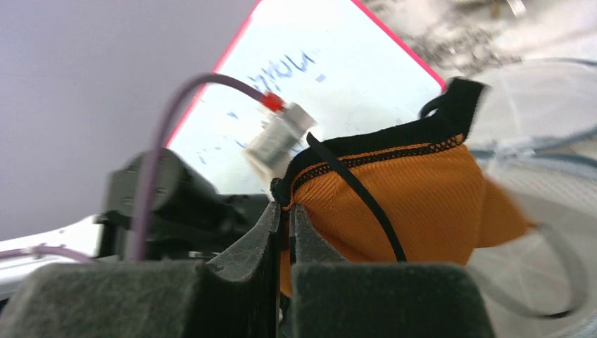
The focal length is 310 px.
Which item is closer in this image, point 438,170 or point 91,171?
point 438,170

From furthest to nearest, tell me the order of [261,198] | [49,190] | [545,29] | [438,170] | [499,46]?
[49,190]
[499,46]
[545,29]
[261,198]
[438,170]

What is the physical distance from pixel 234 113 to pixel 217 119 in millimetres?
38

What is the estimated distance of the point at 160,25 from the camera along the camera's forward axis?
62.5 cm

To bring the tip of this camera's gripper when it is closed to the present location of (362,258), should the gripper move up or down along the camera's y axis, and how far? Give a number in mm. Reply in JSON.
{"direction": "down", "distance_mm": 25}

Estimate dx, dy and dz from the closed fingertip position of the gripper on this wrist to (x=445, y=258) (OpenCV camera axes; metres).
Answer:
(0.079, 0.026, 0.003)

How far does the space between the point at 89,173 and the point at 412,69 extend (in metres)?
0.626

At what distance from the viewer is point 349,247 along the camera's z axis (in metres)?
0.151

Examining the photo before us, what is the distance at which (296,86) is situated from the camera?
0.436 m

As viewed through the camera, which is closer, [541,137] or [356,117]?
[541,137]

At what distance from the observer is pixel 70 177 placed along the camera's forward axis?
1.950 feet

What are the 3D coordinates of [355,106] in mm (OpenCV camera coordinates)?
(72, -84, 399)

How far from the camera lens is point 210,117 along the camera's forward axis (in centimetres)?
51.8

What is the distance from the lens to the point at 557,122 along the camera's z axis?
285 millimetres

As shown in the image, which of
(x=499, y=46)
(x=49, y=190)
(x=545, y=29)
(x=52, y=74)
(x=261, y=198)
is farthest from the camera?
(x=49, y=190)

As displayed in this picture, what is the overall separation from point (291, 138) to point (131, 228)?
14.0 cm

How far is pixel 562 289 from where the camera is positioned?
0.255 m

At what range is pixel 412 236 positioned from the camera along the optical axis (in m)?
0.147

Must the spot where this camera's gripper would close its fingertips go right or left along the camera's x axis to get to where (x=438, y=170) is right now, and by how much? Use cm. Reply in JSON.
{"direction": "right", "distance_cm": 7.0}

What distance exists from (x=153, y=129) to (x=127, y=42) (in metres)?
0.178

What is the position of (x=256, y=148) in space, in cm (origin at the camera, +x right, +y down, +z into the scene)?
(-3.2, -1.6, 21.8)

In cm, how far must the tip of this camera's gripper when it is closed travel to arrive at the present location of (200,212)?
11.7

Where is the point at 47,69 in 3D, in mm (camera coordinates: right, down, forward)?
(-452, -182, 538)

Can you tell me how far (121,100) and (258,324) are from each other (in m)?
0.681

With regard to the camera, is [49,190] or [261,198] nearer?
[261,198]

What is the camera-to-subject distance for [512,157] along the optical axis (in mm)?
306

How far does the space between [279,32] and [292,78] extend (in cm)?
7.0
